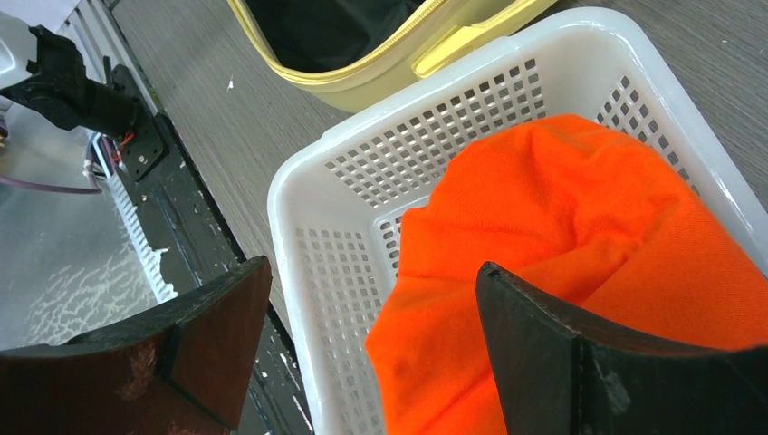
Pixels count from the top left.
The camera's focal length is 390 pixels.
<question>Side offset from my fingertips to the cloth at 561,203?</question>
<answer>Best guess: 10.1 centimetres to the right.</answer>
<question>How far ahead of the fingertips, along the gripper's axis, is the basket at 580,65?</question>
<answer>Close to 14.9 centimetres.</answer>
<question>Horizontally speaking, is the basket at 580,65 right of the tool tip?</question>
<answer>yes</answer>
